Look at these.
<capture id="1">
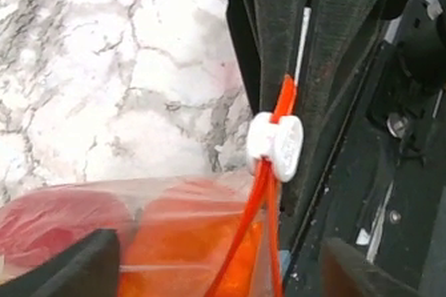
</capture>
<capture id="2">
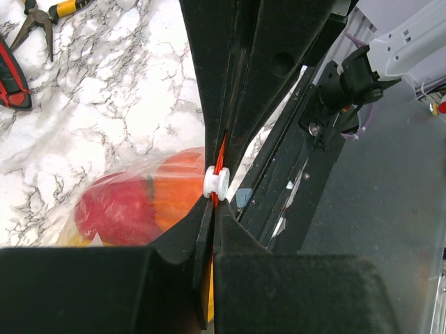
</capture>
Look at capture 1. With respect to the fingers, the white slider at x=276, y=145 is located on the right.
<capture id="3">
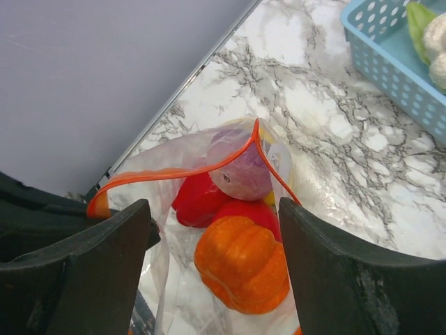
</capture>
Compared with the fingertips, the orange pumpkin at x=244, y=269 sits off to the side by 2 cm right.
